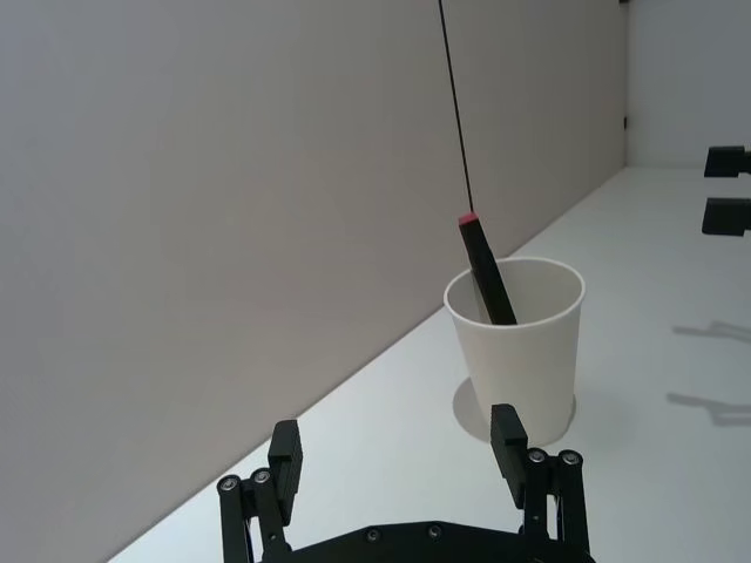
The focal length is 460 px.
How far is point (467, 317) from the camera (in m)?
0.33
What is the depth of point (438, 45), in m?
0.44
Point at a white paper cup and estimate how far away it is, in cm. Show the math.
Pixel: (522, 364)
Endpoints: (461, 344), (576, 355)
Size in pixels = √((576 − 461)² + (355 − 344)²) = 116 px
True size ≈ 7.0 cm
Depth = focal length × true size / size in pixels = 460 × 7.0 / 116 = 27.8 cm
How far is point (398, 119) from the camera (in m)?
0.43
